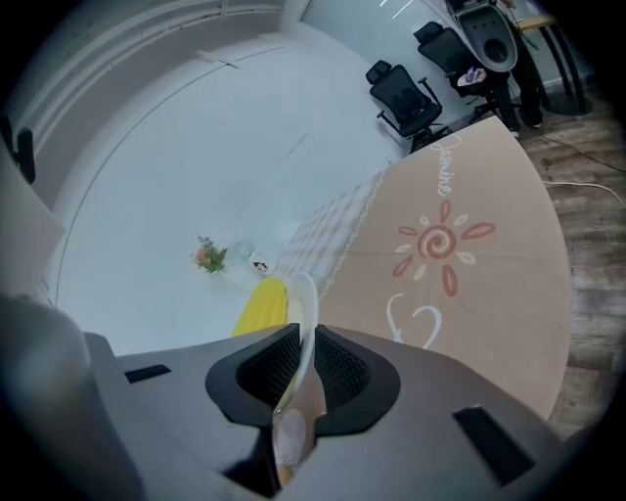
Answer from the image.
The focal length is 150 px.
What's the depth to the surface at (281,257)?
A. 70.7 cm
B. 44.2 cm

A

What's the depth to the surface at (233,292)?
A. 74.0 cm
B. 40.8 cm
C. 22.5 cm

A

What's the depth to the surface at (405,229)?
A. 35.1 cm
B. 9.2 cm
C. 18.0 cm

C

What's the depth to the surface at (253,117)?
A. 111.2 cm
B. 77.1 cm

B

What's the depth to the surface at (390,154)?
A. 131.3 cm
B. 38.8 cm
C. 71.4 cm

A

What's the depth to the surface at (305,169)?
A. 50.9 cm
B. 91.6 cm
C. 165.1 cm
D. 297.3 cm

B

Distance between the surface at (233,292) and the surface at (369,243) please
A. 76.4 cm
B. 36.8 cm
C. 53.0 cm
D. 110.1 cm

A

